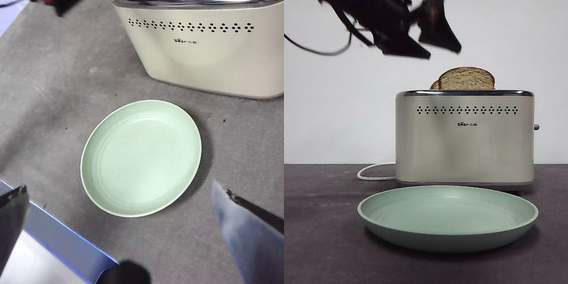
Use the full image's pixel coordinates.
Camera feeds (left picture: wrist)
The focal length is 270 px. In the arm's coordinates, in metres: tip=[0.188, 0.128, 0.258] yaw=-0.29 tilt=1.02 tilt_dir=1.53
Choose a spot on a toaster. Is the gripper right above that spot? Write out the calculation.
Toaster: at (213, 52)
Going straight down, the gripper lands at: (197, 270)
Offset right in the image ~ 0.072 m
Offset up in the image ~ 0.231 m
Image right, in the arm's axes = (cos(yaw), sin(yaw)) = (cos(-0.29), sin(-0.29)) = (0.958, -0.286)
Image up, in the arm's axes = (-sin(yaw), cos(yaw)) = (0.286, 0.958)
Move = offset right * image right + offset up * image up = 0.072 * (0.958, -0.286) + 0.231 * (0.286, 0.958) = (0.135, 0.201) m
Target = tip + move = (0.188, 0.128) + (0.135, 0.201) = (0.323, 0.329) m
Distance to move = sqrt(0.135**2 + 0.201**2) = 0.242 m
Lined up (within 0.02 m)? 0.242 >= 0.02, so no
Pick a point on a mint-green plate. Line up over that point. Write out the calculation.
Mint-green plate: at (142, 156)
Going straight down, the gripper lands at: (197, 270)
Offset right in the image ~ -0.059 m
Offset up in the image ~ 0.167 m
Image right, in the arm's axes = (cos(yaw), sin(yaw)) = (cos(-0.29), sin(-0.29)) = (0.958, -0.286)
Image up, in the arm's axes = (-sin(yaw), cos(yaw)) = (0.286, 0.958)
Move = offset right * image right + offset up * image up = -0.059 * (0.958, -0.286) + 0.167 * (0.286, 0.958) = (-0.009, 0.177) m
Target = tip + move = (0.188, 0.128) + (-0.009, 0.177) = (0.179, 0.305) m
Distance to move = sqrt((-0.009)**2 + 0.177**2) = 0.177 m
Lined up before the move (within 0.02 m)? 0.177 >= 0.02, so no
